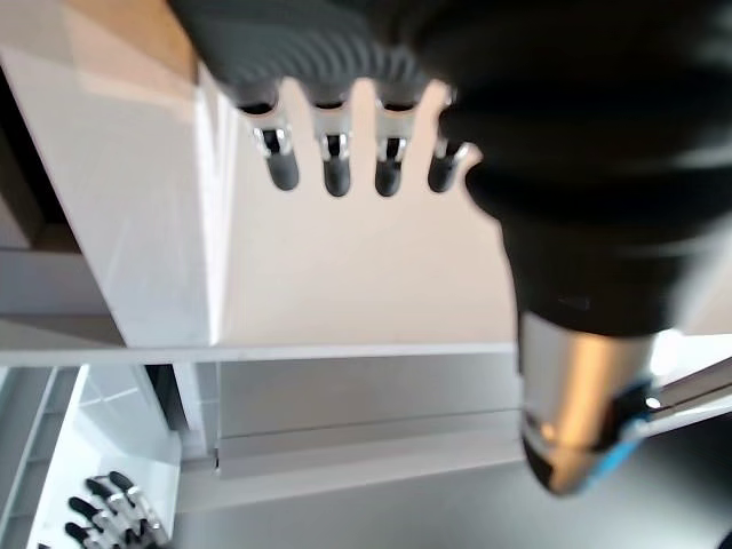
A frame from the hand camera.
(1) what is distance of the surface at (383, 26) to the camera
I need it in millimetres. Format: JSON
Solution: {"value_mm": 65}
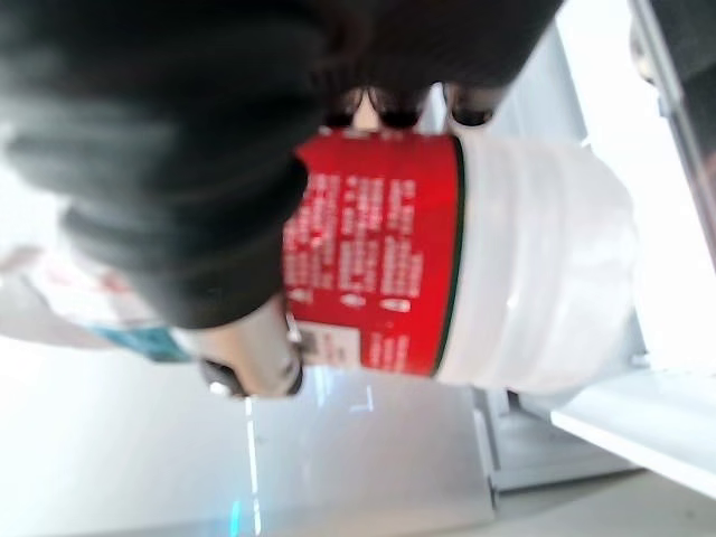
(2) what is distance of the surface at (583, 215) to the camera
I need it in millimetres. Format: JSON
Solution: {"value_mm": 86}
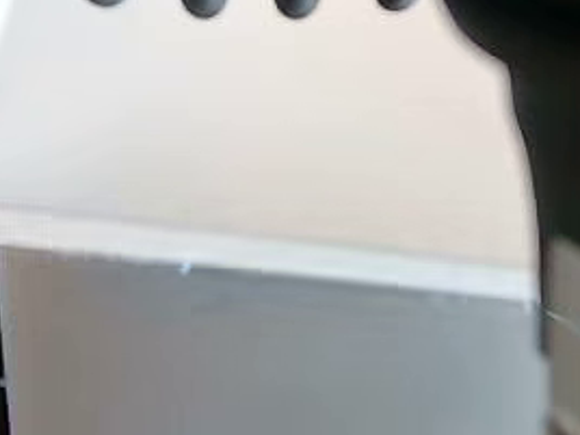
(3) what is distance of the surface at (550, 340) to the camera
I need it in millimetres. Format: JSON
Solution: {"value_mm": 91}
